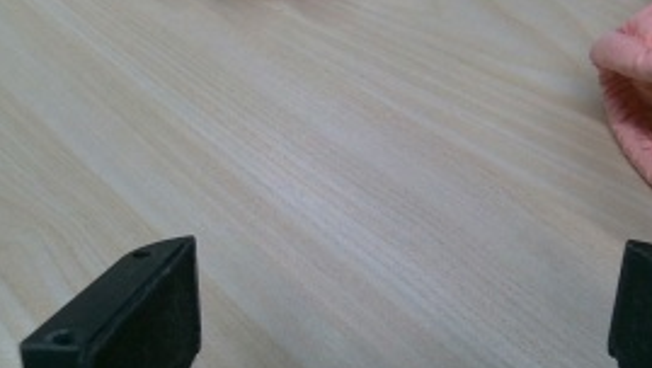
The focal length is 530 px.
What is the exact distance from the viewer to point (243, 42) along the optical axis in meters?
0.20

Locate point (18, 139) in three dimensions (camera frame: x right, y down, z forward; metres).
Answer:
(-0.104, -0.015, 0.186)

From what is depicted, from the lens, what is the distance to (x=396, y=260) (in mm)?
142

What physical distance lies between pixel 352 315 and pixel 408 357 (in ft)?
0.06

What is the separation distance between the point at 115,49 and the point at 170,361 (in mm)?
158

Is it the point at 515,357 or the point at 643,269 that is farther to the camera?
the point at 515,357

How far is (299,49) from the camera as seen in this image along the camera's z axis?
197mm

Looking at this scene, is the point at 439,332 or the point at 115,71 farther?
the point at 115,71

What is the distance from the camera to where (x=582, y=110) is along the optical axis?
6.52 inches

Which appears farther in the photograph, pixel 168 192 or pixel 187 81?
pixel 187 81

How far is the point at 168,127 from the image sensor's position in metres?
0.18

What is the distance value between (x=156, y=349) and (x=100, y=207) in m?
0.10

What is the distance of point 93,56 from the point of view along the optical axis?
0.21 metres

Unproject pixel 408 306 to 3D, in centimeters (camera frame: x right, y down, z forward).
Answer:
(2.1, 3.2, 13.4)

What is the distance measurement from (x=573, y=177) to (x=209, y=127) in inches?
4.55

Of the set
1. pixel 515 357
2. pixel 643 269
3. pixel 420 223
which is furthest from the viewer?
pixel 420 223

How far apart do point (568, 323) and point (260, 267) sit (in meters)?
0.08

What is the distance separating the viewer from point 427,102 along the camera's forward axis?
6.88 inches

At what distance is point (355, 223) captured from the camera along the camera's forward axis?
151 mm

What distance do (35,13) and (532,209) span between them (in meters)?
0.21

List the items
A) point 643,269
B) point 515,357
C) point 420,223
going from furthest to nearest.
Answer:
point 420,223 > point 515,357 > point 643,269

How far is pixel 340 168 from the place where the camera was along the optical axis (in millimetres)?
163

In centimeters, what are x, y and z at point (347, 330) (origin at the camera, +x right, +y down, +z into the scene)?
(0.6, 3.8, 13.2)
